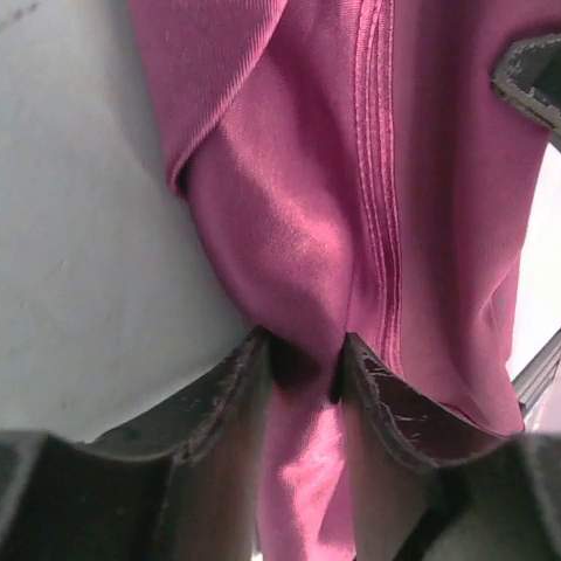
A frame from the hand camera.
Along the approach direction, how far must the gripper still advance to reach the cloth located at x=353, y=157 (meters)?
Approximately 0.04 m.
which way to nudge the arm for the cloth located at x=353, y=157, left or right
Right!
